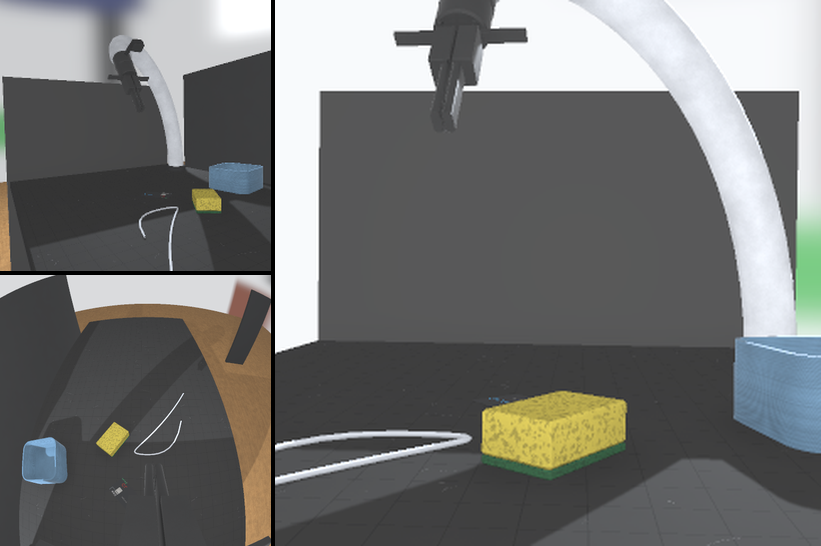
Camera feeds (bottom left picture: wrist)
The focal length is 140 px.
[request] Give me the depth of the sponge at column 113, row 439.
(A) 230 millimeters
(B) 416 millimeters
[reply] (B) 416 millimeters
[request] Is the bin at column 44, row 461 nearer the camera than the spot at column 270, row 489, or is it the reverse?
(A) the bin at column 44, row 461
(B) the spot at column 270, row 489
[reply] (A) the bin at column 44, row 461
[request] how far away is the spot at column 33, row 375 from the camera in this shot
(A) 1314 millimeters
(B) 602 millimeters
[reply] (B) 602 millimeters
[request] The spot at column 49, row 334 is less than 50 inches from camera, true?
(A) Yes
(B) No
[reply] (A) Yes
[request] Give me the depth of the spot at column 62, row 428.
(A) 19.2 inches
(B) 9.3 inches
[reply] (A) 19.2 inches
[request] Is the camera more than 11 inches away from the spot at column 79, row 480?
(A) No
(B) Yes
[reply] (B) Yes
